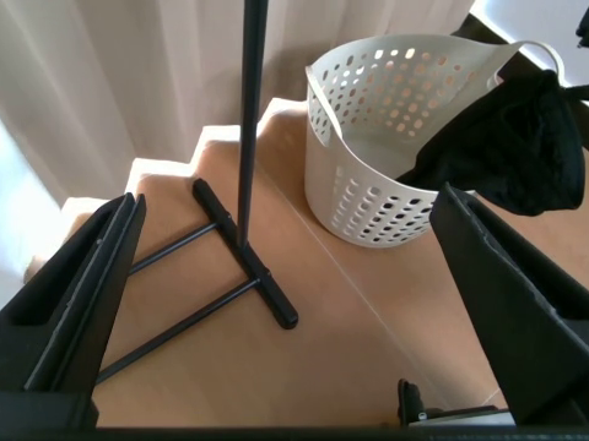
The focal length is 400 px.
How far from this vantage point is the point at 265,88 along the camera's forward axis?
978 millimetres

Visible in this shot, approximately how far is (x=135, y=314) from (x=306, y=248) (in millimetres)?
403

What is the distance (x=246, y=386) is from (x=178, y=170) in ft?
1.733

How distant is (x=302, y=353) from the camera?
0.825 metres

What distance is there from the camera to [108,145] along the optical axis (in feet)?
2.498

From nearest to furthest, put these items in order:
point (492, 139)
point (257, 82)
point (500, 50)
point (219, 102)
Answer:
point (257, 82) → point (492, 139) → point (500, 50) → point (219, 102)

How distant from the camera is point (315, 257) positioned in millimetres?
931

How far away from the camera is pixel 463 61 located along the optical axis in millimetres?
862

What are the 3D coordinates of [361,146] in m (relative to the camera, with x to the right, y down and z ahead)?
(0.170, -0.194, 1.062)

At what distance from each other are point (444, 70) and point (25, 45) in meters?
0.789

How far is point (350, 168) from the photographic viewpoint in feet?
2.237

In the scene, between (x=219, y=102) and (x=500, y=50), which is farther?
(x=219, y=102)

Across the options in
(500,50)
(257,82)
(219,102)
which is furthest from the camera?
(219,102)

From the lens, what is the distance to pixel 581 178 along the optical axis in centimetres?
70.9

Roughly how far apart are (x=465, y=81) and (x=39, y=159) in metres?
0.874

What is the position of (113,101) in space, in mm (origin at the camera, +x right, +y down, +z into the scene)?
(-346, -229, 733)

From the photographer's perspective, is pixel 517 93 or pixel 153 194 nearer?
pixel 517 93

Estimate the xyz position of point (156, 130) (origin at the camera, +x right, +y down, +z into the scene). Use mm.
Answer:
(-297, -194, 835)

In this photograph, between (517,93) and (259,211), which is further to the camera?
(259,211)

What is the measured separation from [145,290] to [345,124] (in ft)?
2.037

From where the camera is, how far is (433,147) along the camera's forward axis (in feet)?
2.618

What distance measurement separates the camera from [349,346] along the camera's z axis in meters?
0.846

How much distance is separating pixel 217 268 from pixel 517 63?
3.506ft
